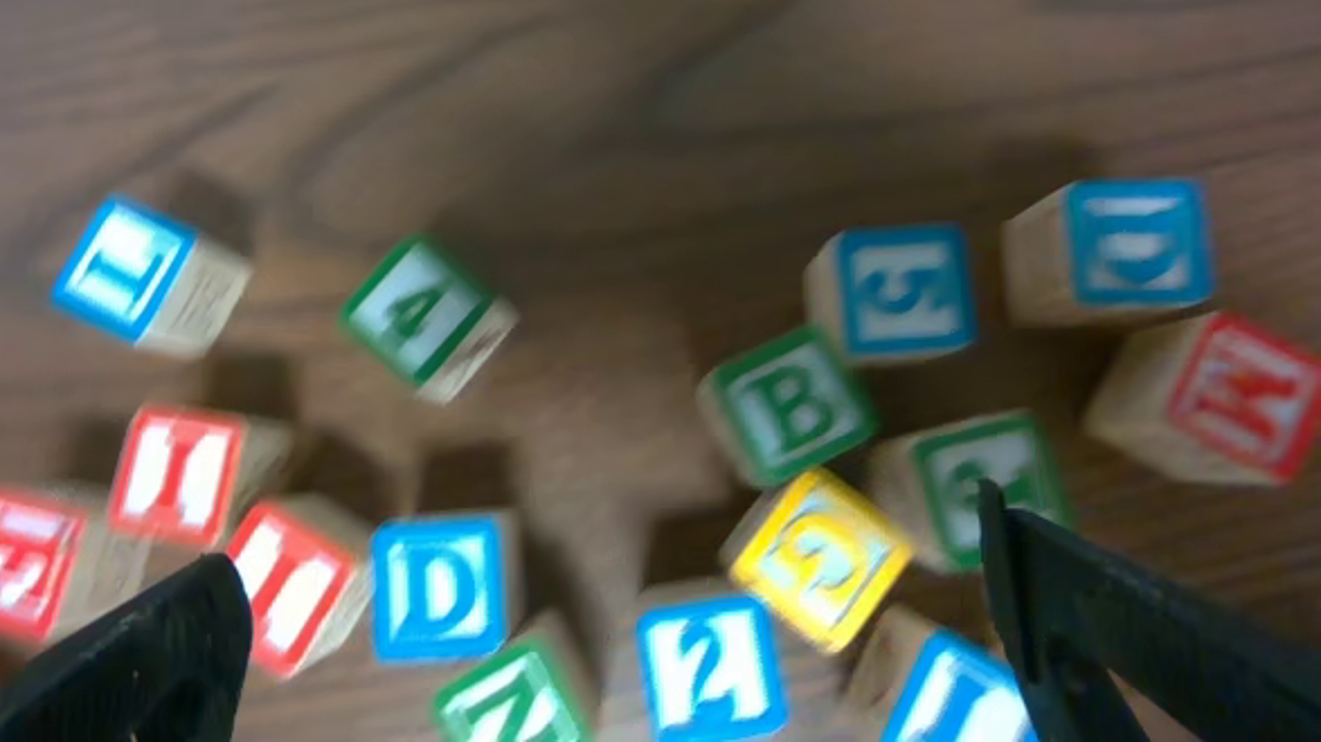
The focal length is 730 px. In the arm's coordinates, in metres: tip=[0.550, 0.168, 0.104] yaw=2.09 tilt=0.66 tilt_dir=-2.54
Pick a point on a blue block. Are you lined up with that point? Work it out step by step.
Blue block: pixel (444, 621)
Going straight down, the gripper lands at: (621, 553)
Error right in the picture ≈ -0.039 m
Error up in the picture ≈ -0.014 m
Picture right, in the arm's axes = (cos(yaw), sin(yaw)) = (cos(2.09), sin(2.09)) = (-0.496, 0.868)
Picture up, in the arm's axes = (-sin(yaw), cos(yaw)) = (-0.868, -0.496)
Move = error right · picture right + error up · picture up = -0.039 · (-0.496, 0.868) + (-0.014) · (-0.868, -0.496) = (0.031, -0.027) m
Target = tip + move = (0.550, 0.168) + (0.031, -0.027) = (0.581, 0.141) m
Distance to move = √(0.031² + (-0.027)²) = 0.041 m
Lined up (within 0.02 m)? 0.041 ≥ 0.02, so no
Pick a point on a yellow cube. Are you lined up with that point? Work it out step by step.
Yellow cube: pixel (818, 552)
Going straight down, the gripper lands at: (621, 553)
Error right in the picture ≈ 0.046 m
Error up in the picture ≈ 0.002 m
Picture right, in the arm's axes = (cos(yaw), sin(yaw)) = (cos(2.09), sin(2.09)) = (-0.496, 0.868)
Picture up, in the arm's axes = (-sin(yaw), cos(yaw)) = (-0.868, -0.496)
Move = error right · picture right + error up · picture up = 0.046 · (-0.496, 0.868) + 0.002 · (-0.868, -0.496) = (-0.025, 0.039) m
Target = tip + move = (0.550, 0.168) + (-0.025, 0.039) = (0.525, 0.207) m
Distance to move = √((-0.025)² + 0.039²) = 0.046 m
Lined up (within 0.02 m)? 0.046 ≥ 0.02, so no
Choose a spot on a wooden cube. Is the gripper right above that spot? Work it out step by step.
Wooden cube: pixel (1202, 405)
Going straight down, the gripper lands at: (621, 553)
Error right in the picture ≈ 0.135 m
Error up in the picture ≈ 0.035 m
Picture right, in the arm's axes = (cos(yaw), sin(yaw)) = (cos(2.09), sin(2.09)) = (-0.496, 0.868)
Picture up, in the arm's axes = (-sin(yaw), cos(yaw)) = (-0.868, -0.496)
Move = error right · picture right + error up · picture up = 0.135 · (-0.496, 0.868) + 0.035 · (-0.868, -0.496) = (-0.097, 0.100) m
Target = tip + move = (0.550, 0.168) + (-0.097, 0.100) = (0.453, 0.268) m
Distance to move = √((-0.097)² + 0.100²) = 0.139 m
Lined up (within 0.02 m)? 0.139 ≥ 0.02, so no
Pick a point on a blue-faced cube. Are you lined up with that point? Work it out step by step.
Blue-faced cube: pixel (154, 282)
Going straight down, the gripper lands at: (621, 553)
Error right in the picture ≈ -0.119 m
Error up in the picture ≈ 0.068 m
Picture right, in the arm's axes = (cos(yaw), sin(yaw)) = (cos(2.09), sin(2.09)) = (-0.496, 0.868)
Picture up, in the arm's axes = (-sin(yaw), cos(yaw)) = (-0.868, -0.496)
Move = error right · picture right + error up · picture up = -0.119 · (-0.496, 0.868) + 0.068 · (-0.868, -0.496) = (0.000, -0.137) m
Target = tip + move = (0.550, 0.168) + (0.000, -0.137) = (0.550, 0.031) m
Distance to move = √(0.000² + (-0.137)²) = 0.137 m
Lined up (within 0.02 m)? 0.137 ≥ 0.02, so no
